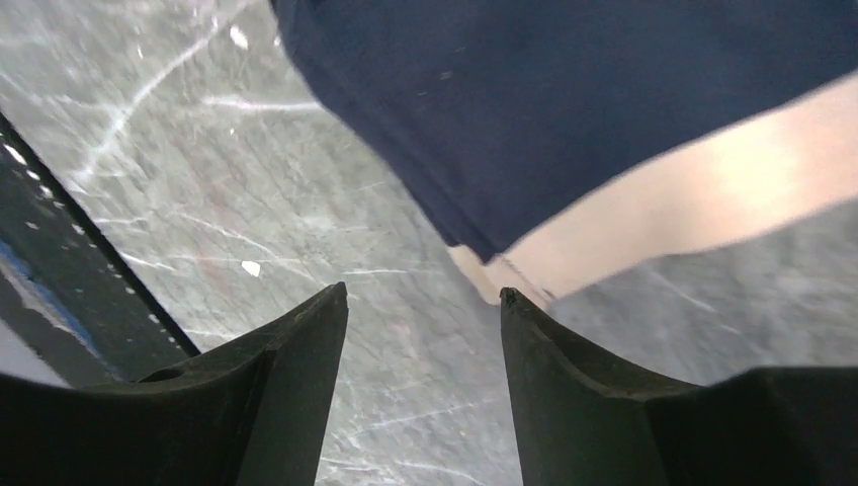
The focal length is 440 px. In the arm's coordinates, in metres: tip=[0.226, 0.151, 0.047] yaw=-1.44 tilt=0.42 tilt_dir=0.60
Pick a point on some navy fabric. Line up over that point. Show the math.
Navy fabric: at (510, 96)
Spot straight below the gripper: (442, 241)
Gap right in the image ≈ 0.024 m
Gap up in the image ≈ 0.060 m
Image right, in the arm's axes = (cos(yaw), sin(yaw)) = (cos(-1.44), sin(-1.44)) = (0.130, -0.991)
Image up, in the arm's axes = (-sin(yaw), cos(yaw)) = (0.991, 0.130)
Move = gap right * image right + gap up * image up = 0.024 * (0.130, -0.991) + 0.060 * (0.991, 0.130) = (0.063, -0.016) m
Target = tip + move = (0.226, 0.151) + (0.063, -0.016) = (0.289, 0.135) m
Distance to move = sqrt(0.063^2 + (-0.016)^2) = 0.065 m
Lined up already (within 0.02 m)? 0.065 >= 0.02, so no
